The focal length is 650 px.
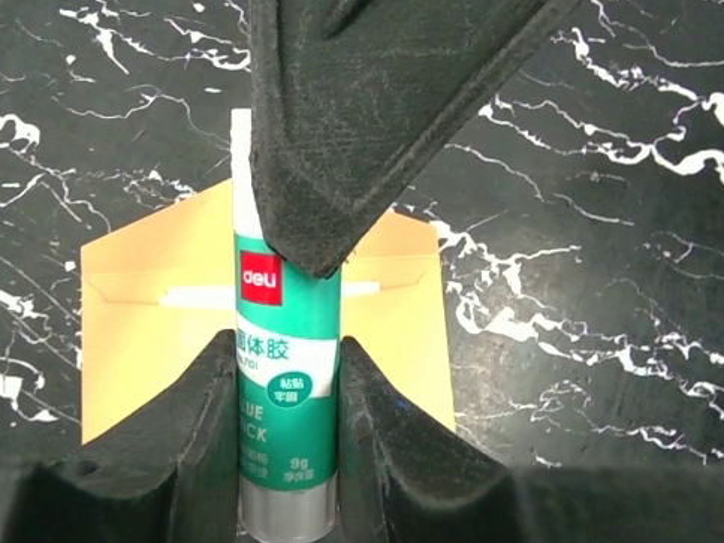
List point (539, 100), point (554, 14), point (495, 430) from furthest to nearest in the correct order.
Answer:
1. point (539, 100)
2. point (495, 430)
3. point (554, 14)

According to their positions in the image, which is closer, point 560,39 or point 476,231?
point 476,231

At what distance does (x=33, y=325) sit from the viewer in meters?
0.373

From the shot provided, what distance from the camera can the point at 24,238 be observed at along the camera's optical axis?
38.0 centimetres

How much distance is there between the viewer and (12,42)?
399 mm

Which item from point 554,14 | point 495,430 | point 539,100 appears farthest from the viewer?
point 539,100

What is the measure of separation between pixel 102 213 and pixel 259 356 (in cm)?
31.4

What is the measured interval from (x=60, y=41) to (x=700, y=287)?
0.441m

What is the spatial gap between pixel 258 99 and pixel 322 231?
0.071 feet

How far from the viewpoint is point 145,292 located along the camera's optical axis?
38.2cm

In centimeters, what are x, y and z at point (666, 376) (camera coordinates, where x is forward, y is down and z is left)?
(41.6, 6.4, -18.6)

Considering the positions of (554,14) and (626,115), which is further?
(626,115)

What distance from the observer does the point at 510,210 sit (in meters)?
0.421

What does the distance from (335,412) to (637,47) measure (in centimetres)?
41.8

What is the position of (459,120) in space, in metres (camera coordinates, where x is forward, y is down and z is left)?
(0.096, -0.022, -0.014)

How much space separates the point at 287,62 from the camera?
0.302 ft

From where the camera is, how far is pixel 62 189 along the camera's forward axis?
1.271 feet

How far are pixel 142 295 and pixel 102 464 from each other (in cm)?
32.5

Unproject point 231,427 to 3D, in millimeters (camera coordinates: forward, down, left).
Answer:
(106, 26, 22)

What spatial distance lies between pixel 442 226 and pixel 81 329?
23.1cm

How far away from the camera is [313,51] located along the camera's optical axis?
9.2 cm

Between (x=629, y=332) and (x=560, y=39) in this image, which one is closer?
(x=629, y=332)

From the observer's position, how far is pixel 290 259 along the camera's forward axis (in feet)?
0.335
